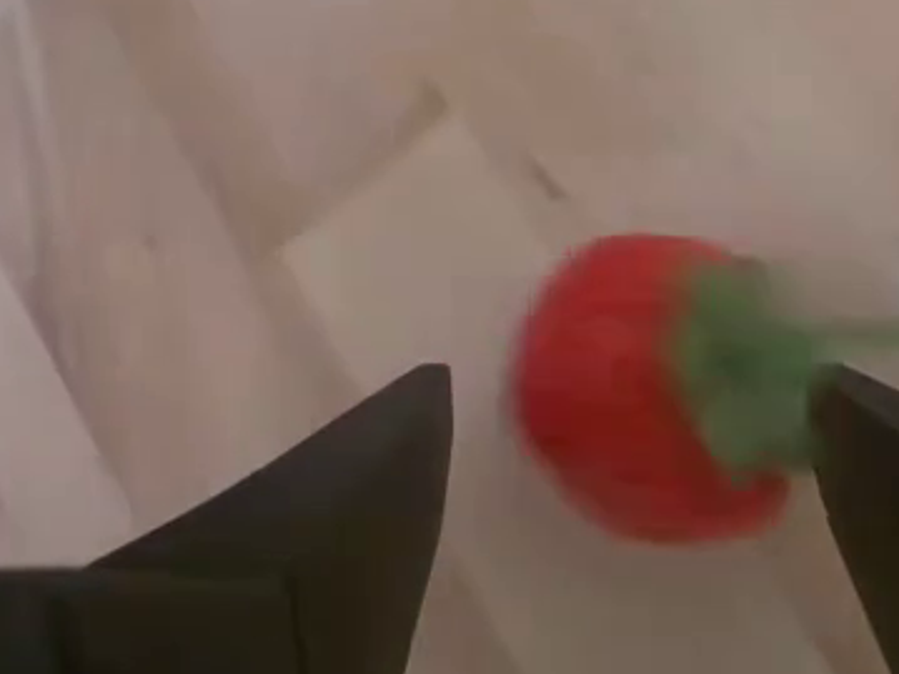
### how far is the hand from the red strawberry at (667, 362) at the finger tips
Around 0.2 in to the red strawberry at (667, 362).

